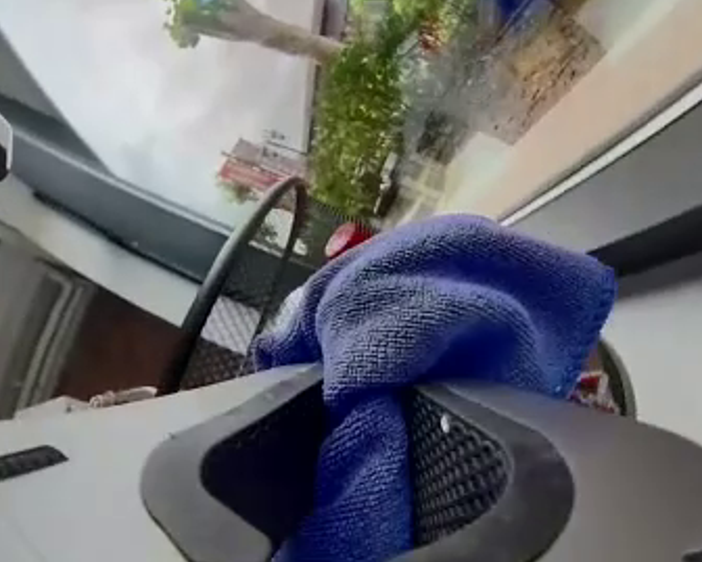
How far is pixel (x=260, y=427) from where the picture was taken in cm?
7.4 cm

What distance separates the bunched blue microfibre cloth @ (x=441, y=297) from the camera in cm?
9.2 cm

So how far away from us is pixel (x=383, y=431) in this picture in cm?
9.3 cm

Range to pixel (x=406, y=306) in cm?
9.4 cm

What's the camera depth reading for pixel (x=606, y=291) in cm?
9.2 cm

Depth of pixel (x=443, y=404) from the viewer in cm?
8.2 cm

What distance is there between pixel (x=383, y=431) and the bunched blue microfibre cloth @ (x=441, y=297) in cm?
4.3 cm

